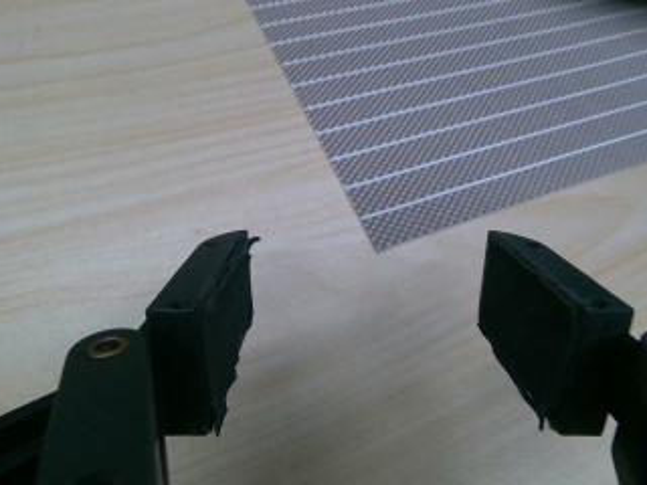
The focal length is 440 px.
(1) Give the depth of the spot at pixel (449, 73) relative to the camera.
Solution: 17.7cm
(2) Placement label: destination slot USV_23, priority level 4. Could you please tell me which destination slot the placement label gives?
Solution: The destination slot given is USV_23.
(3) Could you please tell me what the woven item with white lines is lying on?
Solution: The woven item with white lines is lying on a light wooden surface.
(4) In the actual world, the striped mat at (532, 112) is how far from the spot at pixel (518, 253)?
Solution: 10.8cm
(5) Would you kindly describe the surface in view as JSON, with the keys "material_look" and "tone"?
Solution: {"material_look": "wood grain", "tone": "light"}
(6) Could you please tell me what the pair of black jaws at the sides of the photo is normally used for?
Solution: They are normally used for gripping and holding objects.
